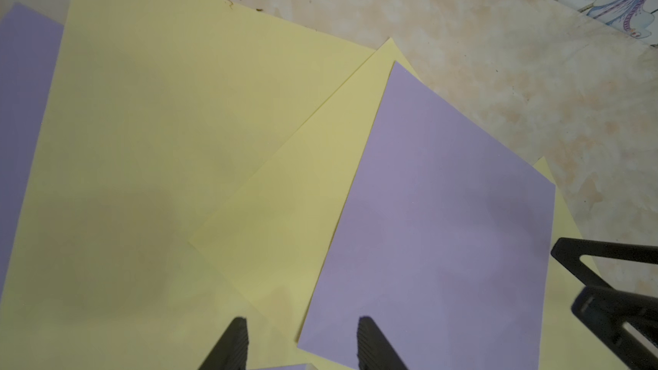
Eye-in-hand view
What's the sideways correction so the jaws line up with the purple sheet at column 436, row 260? 3.7in to the right
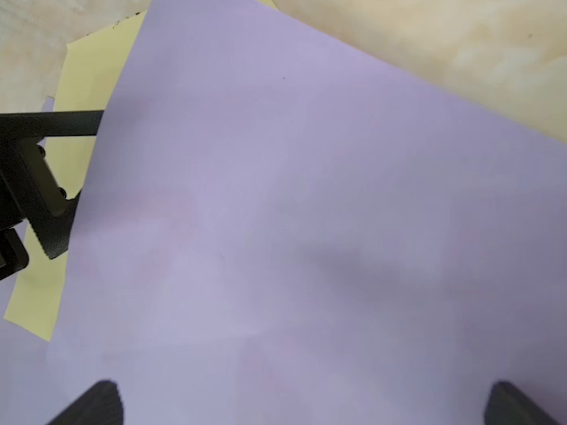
What's the sideways correction so the jaws line up with the top purple sheet at column 344, row 250? 0.5in to the right
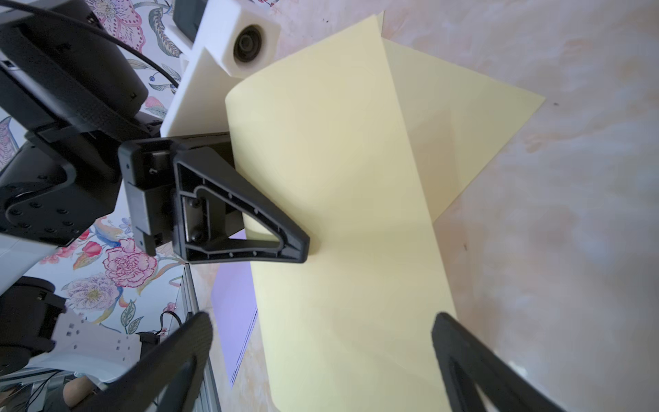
What's the sideways correction so the jaws line up with the purple sheet at column 241, row 311? 5.5in to the left
